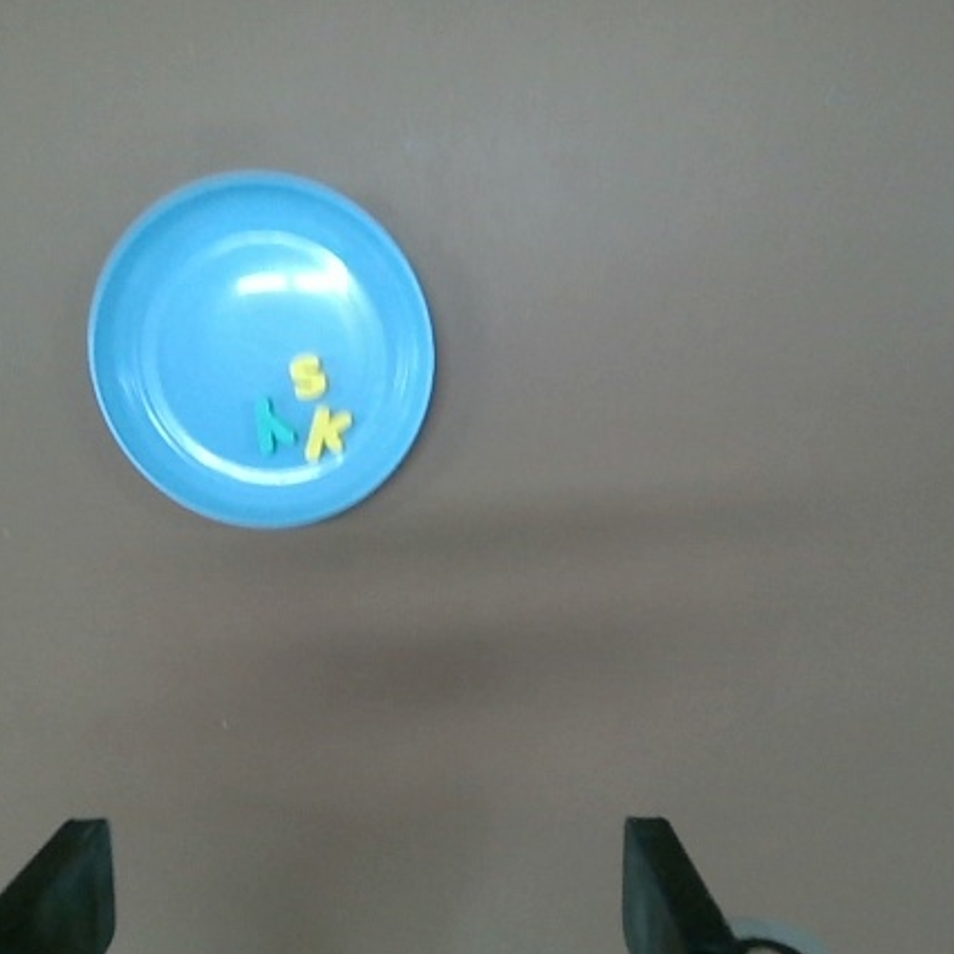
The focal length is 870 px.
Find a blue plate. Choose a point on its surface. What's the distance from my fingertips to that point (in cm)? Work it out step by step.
Where the fingertips would meet: at (371, 837), depth ≈ 16.4 cm
Blue plate: at (263, 337), depth ≈ 50.8 cm
Ahead = object depth − fingertip depth = 50.8 − 16.4 = 34.4 cm
Right of the fingertips ≈ -8.5 cm
Down from the fingertips ≈ -16.3 cm
Straight-line distance = √(ahead² + right² + down²) = √(34.4² + (-8.5)² + (-16.3)²) = 39.0 cm
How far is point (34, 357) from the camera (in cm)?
52.0
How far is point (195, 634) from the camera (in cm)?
55.2
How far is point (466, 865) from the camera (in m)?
0.578
